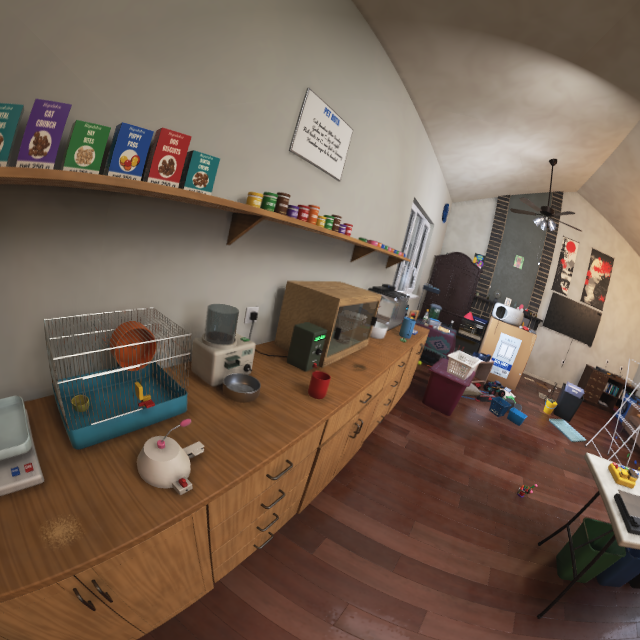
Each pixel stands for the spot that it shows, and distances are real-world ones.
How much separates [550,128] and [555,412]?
4019 millimetres

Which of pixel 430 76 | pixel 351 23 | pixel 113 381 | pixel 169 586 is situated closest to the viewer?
pixel 169 586

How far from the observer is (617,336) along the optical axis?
11.993 ft

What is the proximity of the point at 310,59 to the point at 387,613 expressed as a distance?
105.20 inches

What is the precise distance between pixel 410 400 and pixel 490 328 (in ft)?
7.15

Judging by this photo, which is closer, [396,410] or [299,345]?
[299,345]

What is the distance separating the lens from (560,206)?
4.05m

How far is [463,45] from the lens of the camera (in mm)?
1237

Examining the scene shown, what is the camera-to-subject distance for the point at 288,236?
55.95 inches

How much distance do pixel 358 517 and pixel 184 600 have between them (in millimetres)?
1060

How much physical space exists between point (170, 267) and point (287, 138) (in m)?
0.80

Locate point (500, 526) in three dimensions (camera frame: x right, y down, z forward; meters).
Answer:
(1.223, 1.399, 1.272)

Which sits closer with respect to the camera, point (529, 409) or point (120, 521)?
point (120, 521)

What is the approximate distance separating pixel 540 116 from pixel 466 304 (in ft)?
11.74

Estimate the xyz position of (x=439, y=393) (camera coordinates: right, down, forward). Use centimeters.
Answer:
(127.2, 78.2, 275.7)

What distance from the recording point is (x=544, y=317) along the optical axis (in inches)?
182.69

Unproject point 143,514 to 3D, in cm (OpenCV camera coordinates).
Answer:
(-37.6, 41.4, 41.8)

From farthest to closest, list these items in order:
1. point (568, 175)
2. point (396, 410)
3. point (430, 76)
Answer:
point (568, 175) → point (396, 410) → point (430, 76)

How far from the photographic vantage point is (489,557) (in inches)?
40.79

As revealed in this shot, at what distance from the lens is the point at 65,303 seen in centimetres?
61.0

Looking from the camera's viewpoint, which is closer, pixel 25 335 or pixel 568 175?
pixel 25 335

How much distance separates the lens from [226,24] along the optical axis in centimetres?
60.0

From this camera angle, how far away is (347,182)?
1.70 m
